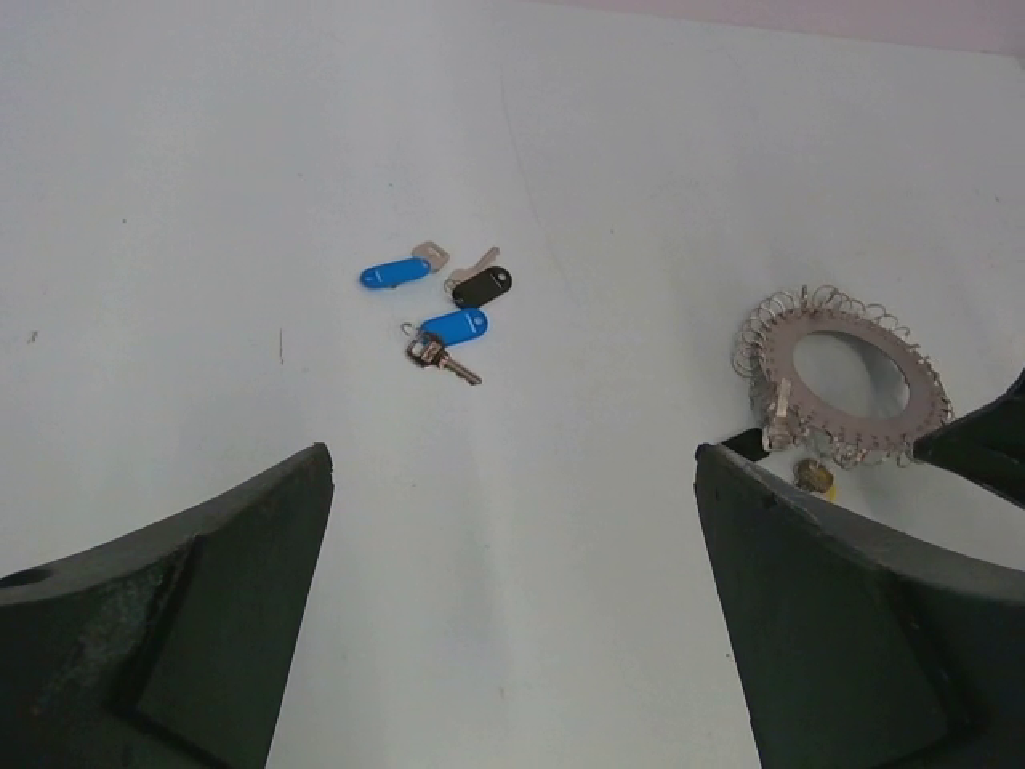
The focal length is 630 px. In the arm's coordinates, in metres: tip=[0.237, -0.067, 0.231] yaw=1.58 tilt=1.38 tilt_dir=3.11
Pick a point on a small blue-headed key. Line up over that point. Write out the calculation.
Small blue-headed key: pixel (428, 257)
Going straight down, the gripper lands at: (437, 610)
Offset right in the image ≈ -0.020 m
Offset up in the image ≈ 0.237 m
Image right, in the arm's axes = (cos(yaw), sin(yaw)) = (cos(1.58), sin(1.58)) = (-0.009, 1.000)
Image up, in the arm's axes = (-sin(yaw), cos(yaw)) = (-1.000, -0.009)
Move = offset right · image right + offset up · image up = -0.020 · (-0.009, 1.000) + 0.237 · (-1.000, -0.009) = (-0.237, -0.022) m
New position = tip + move = (0.237, -0.067) + (-0.237, -0.022) = (0.000, -0.089) m
Distance to move = √((-0.237)² + (-0.022)²) = 0.238 m
Lined up before moving (within 0.02 m)? 0.238 ≥ 0.02, so no
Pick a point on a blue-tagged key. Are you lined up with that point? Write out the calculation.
Blue-tagged key: pixel (468, 324)
Going straight down, the gripper lands at: (437, 610)
Offset right in the image ≈ 0.011 m
Offset up in the image ≈ 0.184 m
Image right, in the arm's axes = (cos(yaw), sin(yaw)) = (cos(1.58), sin(1.58)) = (-0.009, 1.000)
Image up, in the arm's axes = (-sin(yaw), cos(yaw)) = (-1.000, -0.009)
Move = offset right · image right + offset up · image up = 0.011 · (-0.009, 1.000) + 0.184 · (-1.000, -0.009) = (-0.184, 0.009) m
New position = tip + move = (0.237, -0.067) + (-0.184, 0.009) = (0.053, -0.058) m
Distance to move = √((-0.184)² + 0.009²) = 0.184 m
Lined up (within 0.02 m)? 0.184 ≥ 0.02, so no
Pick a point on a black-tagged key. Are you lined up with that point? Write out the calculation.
Black-tagged key: pixel (489, 284)
Going straight down, the gripper lands at: (437, 610)
Offset right in the image ≈ 0.024 m
Offset up in the image ≈ 0.220 m
Image right, in the arm's axes = (cos(yaw), sin(yaw)) = (cos(1.58), sin(1.58)) = (-0.009, 1.000)
Image up, in the arm's axes = (-sin(yaw), cos(yaw)) = (-1.000, -0.009)
Move = offset right · image right + offset up · image up = 0.024 · (-0.009, 1.000) + 0.220 · (-1.000, -0.009) = (-0.220, 0.022) m
New position = tip + move = (0.237, -0.067) + (-0.220, 0.022) = (0.017, -0.045) m
Distance to move = √((-0.220)² + 0.022²) = 0.221 m
Lined up (within 0.02 m)? 0.221 ≥ 0.02, so no
